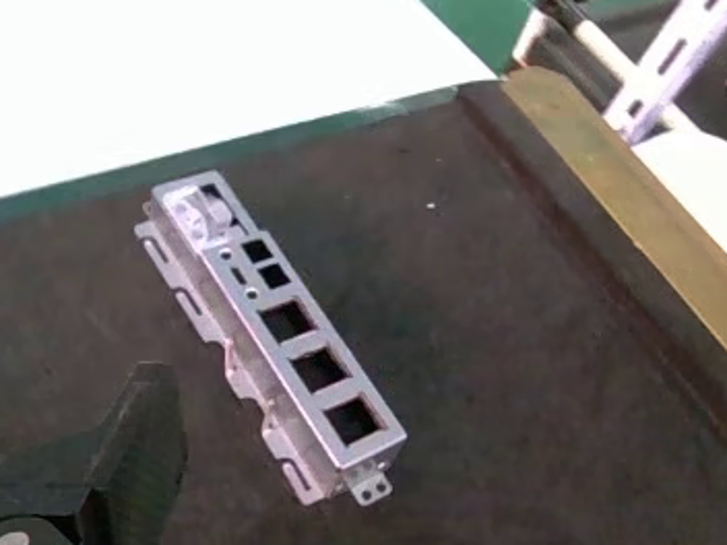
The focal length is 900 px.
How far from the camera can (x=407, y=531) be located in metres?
0.291

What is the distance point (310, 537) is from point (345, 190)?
0.472ft

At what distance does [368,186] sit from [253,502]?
0.467 feet

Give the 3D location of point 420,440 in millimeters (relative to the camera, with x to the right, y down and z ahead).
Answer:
(20, 59, 311)

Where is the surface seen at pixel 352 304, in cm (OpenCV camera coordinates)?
(-0.4, 1.2, 33.5)

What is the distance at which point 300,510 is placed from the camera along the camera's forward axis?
28.6 centimetres

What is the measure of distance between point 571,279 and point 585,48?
0.813 metres

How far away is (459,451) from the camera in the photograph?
0.311 metres

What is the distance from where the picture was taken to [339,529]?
0.286 metres

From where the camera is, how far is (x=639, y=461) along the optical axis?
327 mm

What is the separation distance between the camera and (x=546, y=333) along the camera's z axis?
0.350 meters

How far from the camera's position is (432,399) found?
0.321 m

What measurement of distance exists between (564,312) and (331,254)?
0.096 m

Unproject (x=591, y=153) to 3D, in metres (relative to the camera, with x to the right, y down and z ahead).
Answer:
(0.104, -0.054, 0.410)

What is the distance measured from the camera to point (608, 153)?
0.412 meters

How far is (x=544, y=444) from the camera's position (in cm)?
32.1
